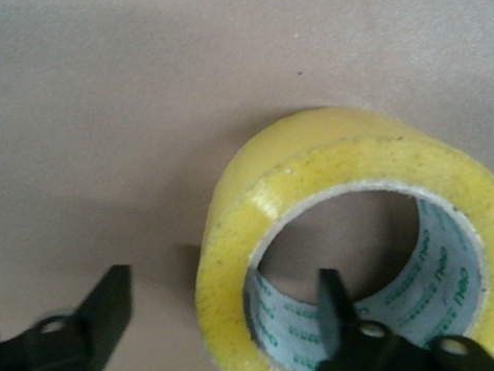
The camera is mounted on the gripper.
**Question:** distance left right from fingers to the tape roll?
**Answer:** From here, 8.4 centimeters to the right.

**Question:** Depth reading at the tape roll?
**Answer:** Close to 13.7 centimeters.

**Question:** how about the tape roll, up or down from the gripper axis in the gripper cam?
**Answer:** Up, toward the tape roll.

